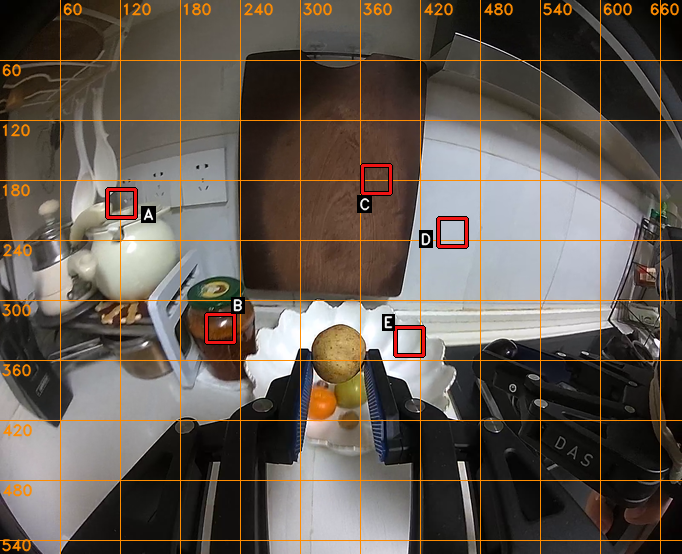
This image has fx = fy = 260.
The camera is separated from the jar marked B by 0.316 m.
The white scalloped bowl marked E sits 0.417 m from the camera.
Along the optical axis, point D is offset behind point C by 0.069 m.
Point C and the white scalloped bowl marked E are 0.261 m apart.
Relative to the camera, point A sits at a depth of 0.360 m.
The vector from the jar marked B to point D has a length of 0.399 m.
